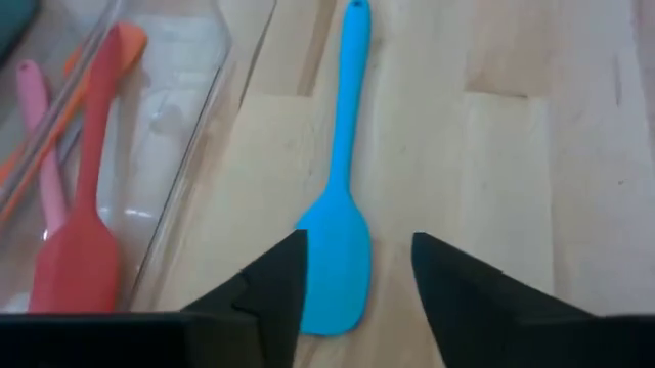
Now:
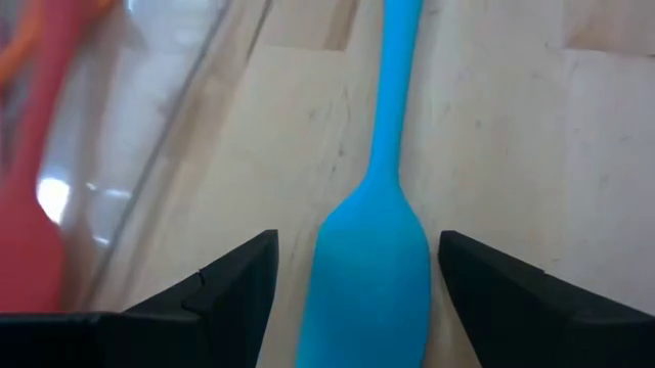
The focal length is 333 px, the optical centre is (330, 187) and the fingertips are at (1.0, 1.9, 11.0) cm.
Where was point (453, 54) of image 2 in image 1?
[388, 99]
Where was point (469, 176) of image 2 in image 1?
[395, 185]
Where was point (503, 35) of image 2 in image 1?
[423, 83]
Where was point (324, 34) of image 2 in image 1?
[296, 85]
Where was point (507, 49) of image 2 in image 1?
[425, 93]
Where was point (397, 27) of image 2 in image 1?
[346, 83]
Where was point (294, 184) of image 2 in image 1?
[278, 196]
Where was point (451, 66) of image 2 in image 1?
[386, 108]
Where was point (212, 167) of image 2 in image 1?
[218, 186]
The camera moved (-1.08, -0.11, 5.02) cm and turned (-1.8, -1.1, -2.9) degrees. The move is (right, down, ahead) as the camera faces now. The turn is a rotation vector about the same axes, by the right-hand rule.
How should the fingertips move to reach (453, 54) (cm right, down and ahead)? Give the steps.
Same point in image 1: (388, 99)
Lens distortion: small
Corrected for the turn = (388, 99) rotated by (1.8, 1.1, 2.9) degrees = (400, 91)
Parallax in x = 400 − 453 = -53 px
Pixels from centre = 400 − 330 = 70 px
Depth = (focal length × move right − pixels from centre × move ahead) / parallax = (333 × (-1.08) − 70 × 5.02) / (-53) = (-359.64 − 351.4) / (-53) = -711.04 / (-53) = 13.4 cm
Right of the camera = (x − centre x) × depth / focal length = (453 − 330) × 13.4 / 333 = 4.9 cm
Down from the camera = (y − centre y) × depth / focal length = (54 − 187) × 13.4 / 333 = -5.4 cm
From the fingertips = (right, down, depth) − fingertips = (4.9, -5.4, 13.4) − (1.0, 1.9, 11.0) = (3.9, -7.3, 2.4) cm
Between the fingers? no
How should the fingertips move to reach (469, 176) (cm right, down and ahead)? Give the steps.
Same point in image 1: (395, 185)
Lens distortion: small
Corrected for the turn = (395, 185) rotated by (1.8, 1.1, 2.9) degrees = (402, 178)
Parallax in x = 402 − 469 = -67 px
Pixels from centre = 402 − 330 = 72 px
Depth = (focal length × move right − pixels from centre × move ahead) / parallax = (333 × (-1.08) − 72 × 5.02) / (-67) = (-359.64 − 361.44) / (-67) = -721.08 / (-67) = 10.8 cm
Right of the camera = (x − centre x) × depth / focal length = (469 − 330) × 10.8 / 333 = 4.5 cm
Down from the camera = (y − centre y) × depth / focal length = (176 − 187) × 10.8 / 333 = -0.4 cm
From the fingertips = (right, down, depth) − fingertips = (4.5, -0.4, 10.8) − (1.0, 1.9, 11.0) = (3.5, -2.3, -0.2) cm
Between the fingers? no
